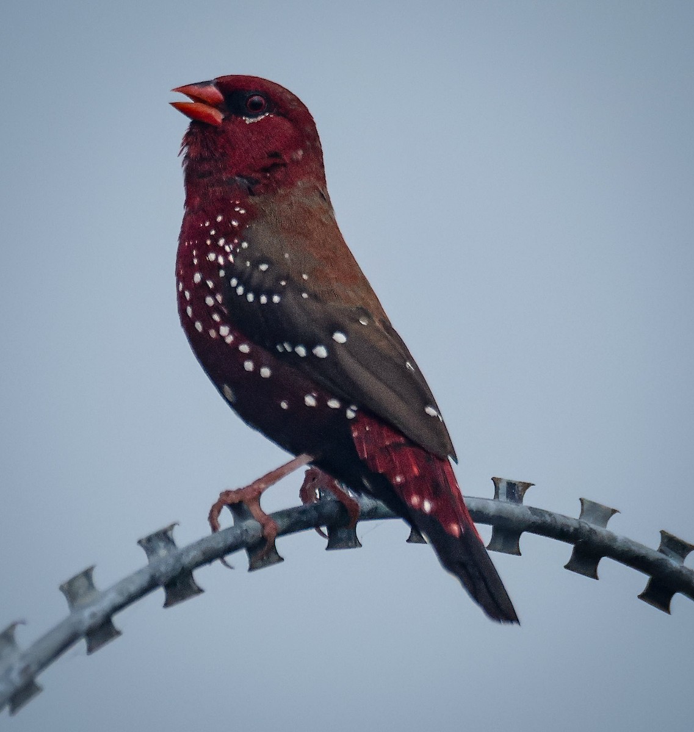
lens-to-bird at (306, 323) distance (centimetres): 24.3
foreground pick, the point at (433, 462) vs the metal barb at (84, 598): metal barb at (84, 598)
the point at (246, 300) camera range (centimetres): 24.4
